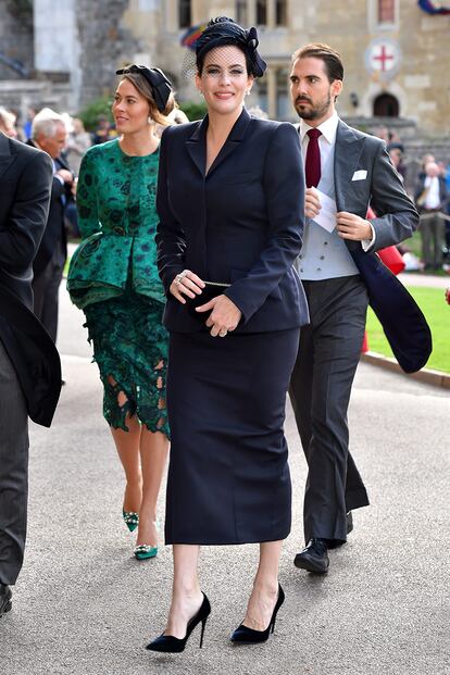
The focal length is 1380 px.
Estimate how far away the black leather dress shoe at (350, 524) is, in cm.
641.4
